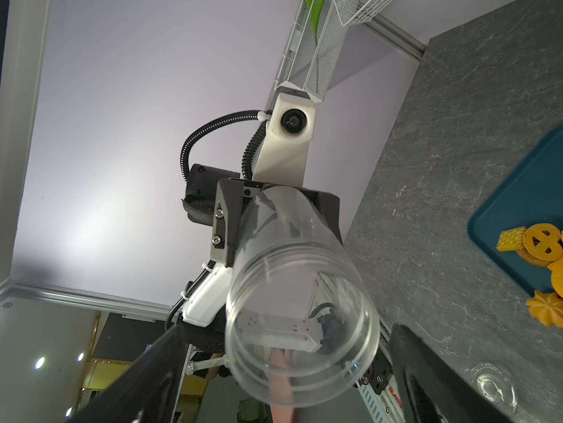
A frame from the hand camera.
Depth of the blue tray seen at (551,165) from the viewer, in m? -> Approx. 0.347m.
How long would a straight line from the point at (261,68) to the blue tray seen at (551,165) be, in m? -> Approx. 0.633m.
What's nearer the camera in this picture, the point at (261,68) or the point at (489,196)? -> The point at (489,196).
am i right that the point at (390,122) is further from camera than the point at (523,118)
Return a boolean. -> True
Tell me the distance from the camera to the point at (513,223). Answer in m. -> Approx. 0.375m.
